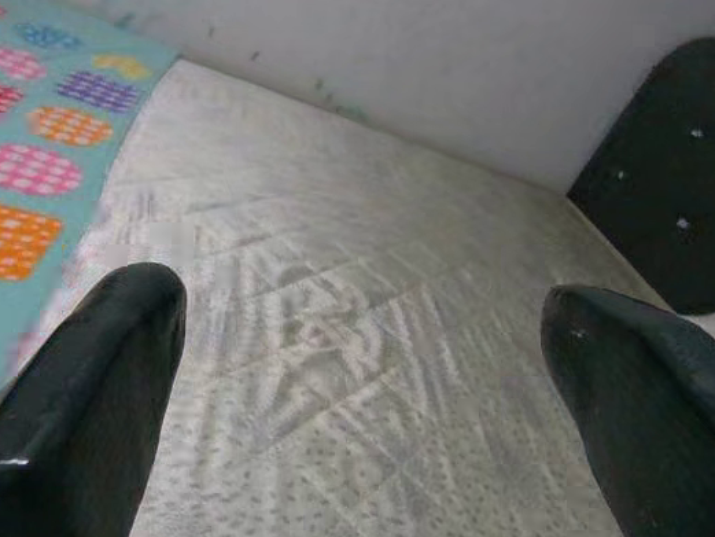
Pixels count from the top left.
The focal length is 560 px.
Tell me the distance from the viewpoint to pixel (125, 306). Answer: around 0.079 m
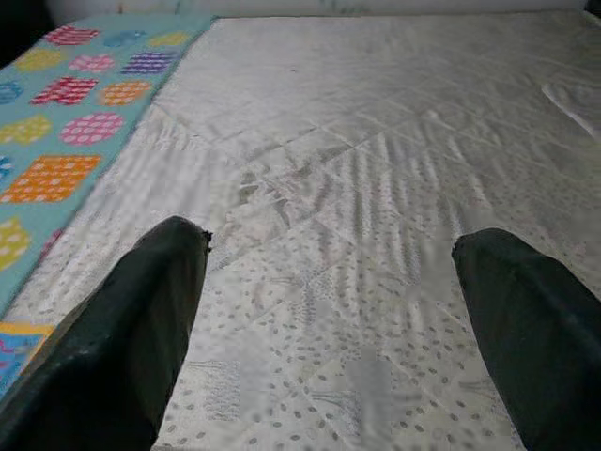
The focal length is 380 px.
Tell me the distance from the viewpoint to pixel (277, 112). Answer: around 0.823 m
